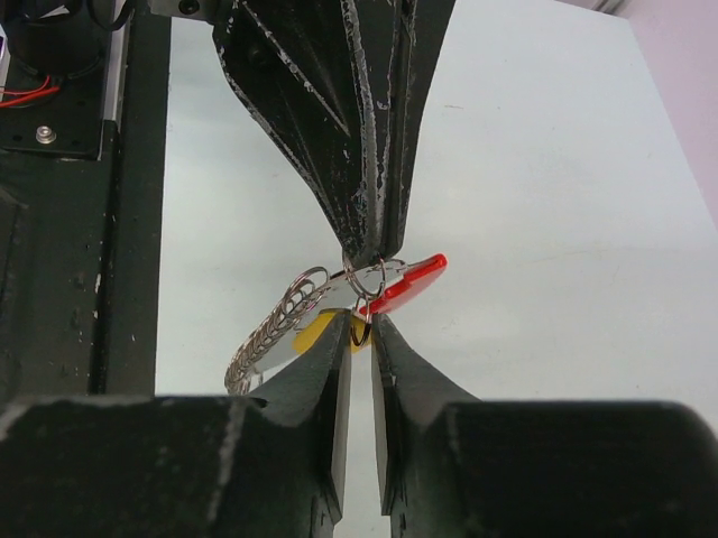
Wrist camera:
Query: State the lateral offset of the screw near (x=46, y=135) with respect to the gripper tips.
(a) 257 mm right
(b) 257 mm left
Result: (b) 257 mm left
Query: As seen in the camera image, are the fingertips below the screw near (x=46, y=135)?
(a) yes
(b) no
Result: (a) yes
